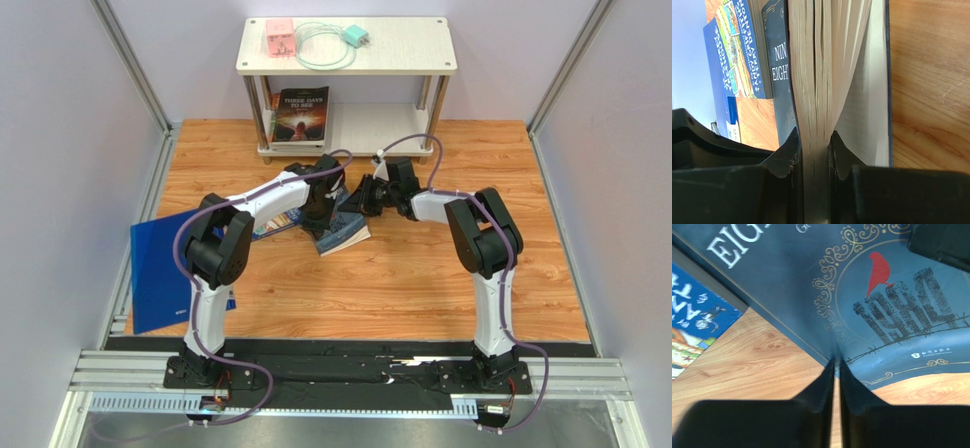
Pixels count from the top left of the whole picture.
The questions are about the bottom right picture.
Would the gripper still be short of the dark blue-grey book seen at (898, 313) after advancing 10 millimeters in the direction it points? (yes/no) yes
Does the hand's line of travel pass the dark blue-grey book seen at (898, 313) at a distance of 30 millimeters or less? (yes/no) no
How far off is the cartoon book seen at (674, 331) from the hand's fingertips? around 105 millimeters
